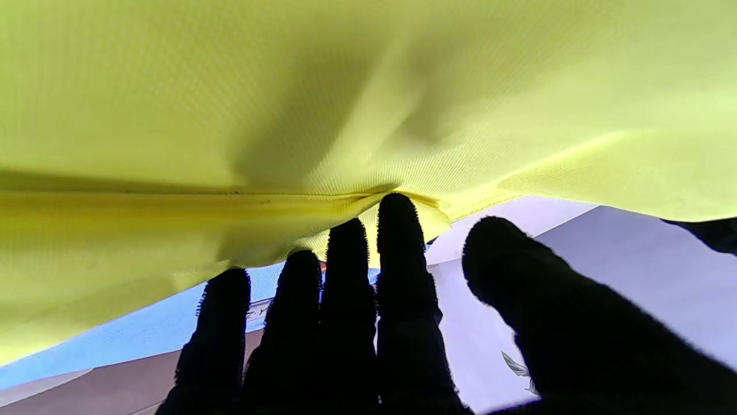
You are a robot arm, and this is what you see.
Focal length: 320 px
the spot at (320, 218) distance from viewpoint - 0.10 m
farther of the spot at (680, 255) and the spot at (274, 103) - The spot at (680, 255)
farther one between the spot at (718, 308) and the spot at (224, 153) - The spot at (718, 308)
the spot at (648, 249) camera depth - 0.78 m
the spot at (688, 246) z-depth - 0.73 m
